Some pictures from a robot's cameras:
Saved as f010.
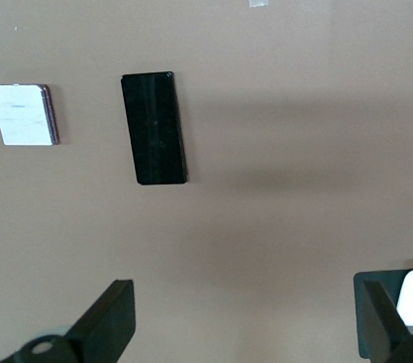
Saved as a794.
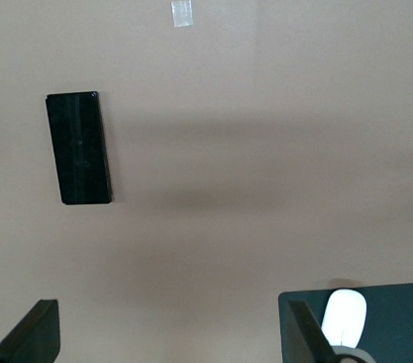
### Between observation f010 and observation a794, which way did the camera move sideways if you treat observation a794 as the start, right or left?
Left

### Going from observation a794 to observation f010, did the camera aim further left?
Yes

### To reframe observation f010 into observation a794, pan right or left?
Right

